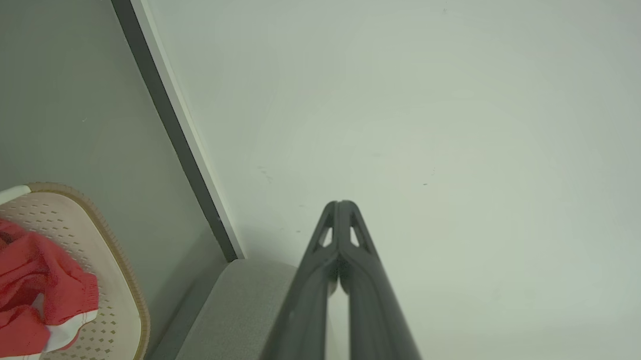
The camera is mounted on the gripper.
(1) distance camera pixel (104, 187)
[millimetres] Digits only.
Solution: 539
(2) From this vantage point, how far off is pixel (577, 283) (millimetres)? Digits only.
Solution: 752
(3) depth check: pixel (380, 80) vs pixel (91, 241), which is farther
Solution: pixel (380, 80)
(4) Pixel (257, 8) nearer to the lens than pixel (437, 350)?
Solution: yes
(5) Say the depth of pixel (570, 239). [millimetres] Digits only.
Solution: 685
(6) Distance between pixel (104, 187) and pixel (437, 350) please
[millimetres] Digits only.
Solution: 1164
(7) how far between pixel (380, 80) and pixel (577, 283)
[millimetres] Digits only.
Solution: 831
